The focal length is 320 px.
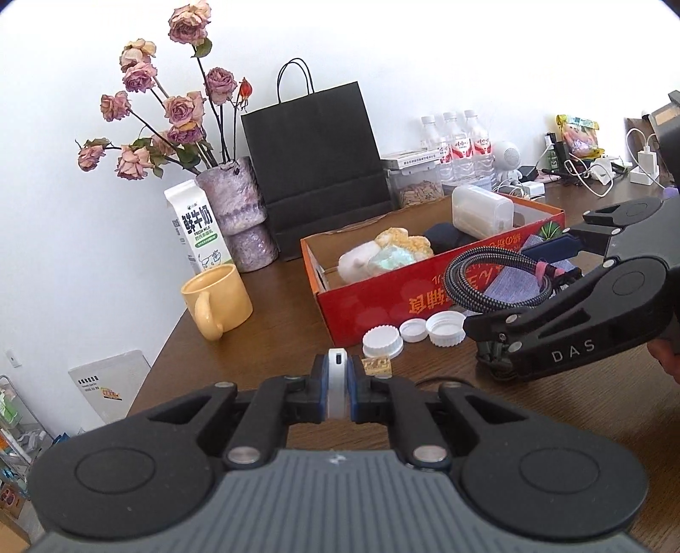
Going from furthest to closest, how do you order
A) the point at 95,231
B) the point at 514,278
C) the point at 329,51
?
the point at 95,231 > the point at 329,51 > the point at 514,278

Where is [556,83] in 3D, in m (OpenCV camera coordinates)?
(0.683, -0.628, 0.662)

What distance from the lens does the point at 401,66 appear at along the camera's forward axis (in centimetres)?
63.6

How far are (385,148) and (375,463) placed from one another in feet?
2.492

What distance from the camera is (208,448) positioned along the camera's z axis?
0.066 meters

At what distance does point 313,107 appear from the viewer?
1.875ft

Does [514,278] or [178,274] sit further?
[178,274]

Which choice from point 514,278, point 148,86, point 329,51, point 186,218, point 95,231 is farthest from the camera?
point 95,231

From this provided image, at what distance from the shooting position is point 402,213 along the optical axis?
0.519 m

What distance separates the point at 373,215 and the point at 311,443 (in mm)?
516

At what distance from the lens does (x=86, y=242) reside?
70.4 cm

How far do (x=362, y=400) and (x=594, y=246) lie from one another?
0.189m

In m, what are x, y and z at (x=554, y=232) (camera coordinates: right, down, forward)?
(0.270, -0.064, 0.325)

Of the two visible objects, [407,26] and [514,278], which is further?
[407,26]

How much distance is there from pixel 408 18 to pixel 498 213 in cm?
63.2

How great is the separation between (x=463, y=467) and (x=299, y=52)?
2.667 feet

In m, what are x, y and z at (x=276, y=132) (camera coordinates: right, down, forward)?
(-0.126, -0.306, 0.584)

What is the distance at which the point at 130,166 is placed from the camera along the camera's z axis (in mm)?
450

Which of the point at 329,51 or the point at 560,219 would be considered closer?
the point at 560,219

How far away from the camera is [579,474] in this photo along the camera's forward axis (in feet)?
0.134

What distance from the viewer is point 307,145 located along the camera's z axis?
598 mm

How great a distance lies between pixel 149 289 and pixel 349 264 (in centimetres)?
64.4

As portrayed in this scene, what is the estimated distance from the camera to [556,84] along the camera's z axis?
0.662 m
